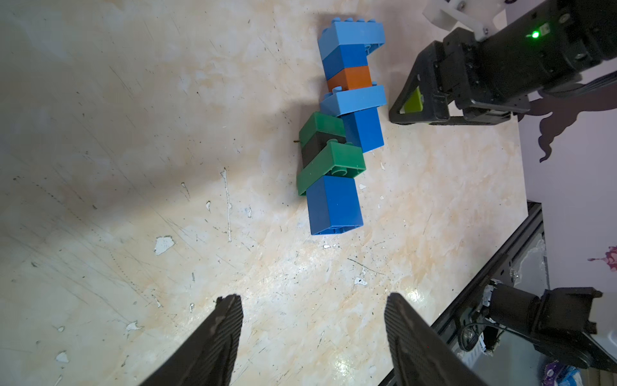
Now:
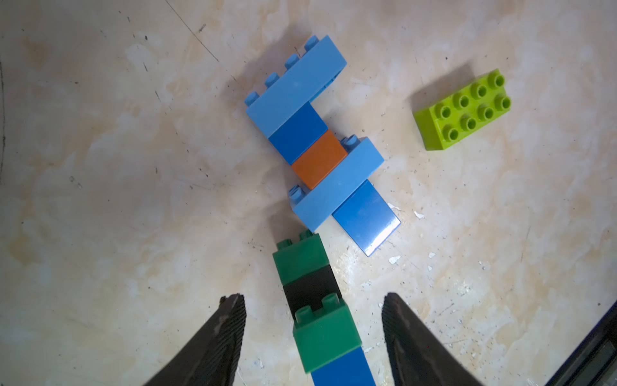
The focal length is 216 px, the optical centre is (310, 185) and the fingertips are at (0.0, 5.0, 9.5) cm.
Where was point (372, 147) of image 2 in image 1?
[383, 92]
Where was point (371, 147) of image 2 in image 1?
[382, 91]
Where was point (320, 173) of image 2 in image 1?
[355, 85]
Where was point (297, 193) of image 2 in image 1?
[339, 88]
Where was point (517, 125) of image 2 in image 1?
[436, 149]
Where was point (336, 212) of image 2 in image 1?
[357, 113]
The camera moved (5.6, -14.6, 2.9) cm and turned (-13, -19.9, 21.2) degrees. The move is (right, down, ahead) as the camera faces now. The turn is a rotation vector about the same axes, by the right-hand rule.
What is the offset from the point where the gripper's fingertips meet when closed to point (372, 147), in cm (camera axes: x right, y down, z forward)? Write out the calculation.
In image 1: (383, 92)
Lens distortion: small
Corrected for the turn = (383, 92) rotated by (13, 19.9, -21.2) degrees = (434, -46)
Shift in y = -46 - 147 = -193 px
Pixels from centre = -46 - 185 = -231 px
Depth = (focal length × move down - pixels from centre × move ahead) / shift = (216 × (-14.6) - (-231) × 2.9) / (-193) = (-3153.6 - (-669.9)) / (-193) = -2483.7 / (-193) = 12.9 cm
Right of the camera ≈ 3.7 cm
Down from the camera ≈ -2.1 cm
From the fingertips = (right, down, depth) - fingertips = (3.7, -2.1, 12.9) - (0.0, 5.0, 9.5) = (3.7, -7.1, 3.4) cm
Is that point where the fingertips would close? no
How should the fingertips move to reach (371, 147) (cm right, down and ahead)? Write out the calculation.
In image 1: (382, 91)
Lens distortion: small
Corrected for the turn = (382, 91) rotated by (13, 19.9, -21.2) degrees = (432, -46)
Shift in y = -46 - 147 = -193 px
Pixels from centre = -46 - 185 = -231 px
Depth = (focal length × move down - pixels from centre × move ahead) / shift = (216 × (-14.6) - (-231) × 2.9) / (-193) = (-3153.6 - (-669.9)) / (-193) = -2483.7 / (-193) = 12.9 cm
Right of the camera ≈ 3.6 cm
Down from the camera ≈ -2.1 cm
From the fingertips = (right, down, depth) - fingertips = (3.6, -2.1, 12.9) - (0.0, 5.0, 9.5) = (3.6, -7.1, 3.4) cm
Is that point where the fingertips would close? no
